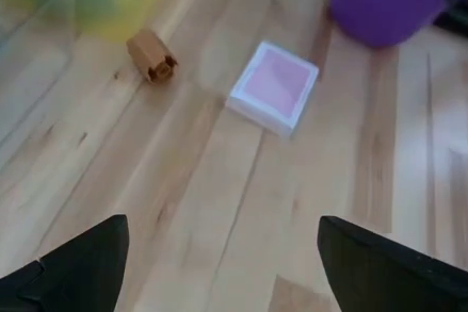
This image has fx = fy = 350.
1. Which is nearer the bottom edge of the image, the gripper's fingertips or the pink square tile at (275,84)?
the gripper's fingertips
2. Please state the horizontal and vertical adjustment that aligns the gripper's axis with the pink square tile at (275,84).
6.6 cm right, 2.2 cm up
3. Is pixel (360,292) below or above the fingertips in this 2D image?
below
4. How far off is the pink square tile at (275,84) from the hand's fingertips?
roughly 25.6 cm
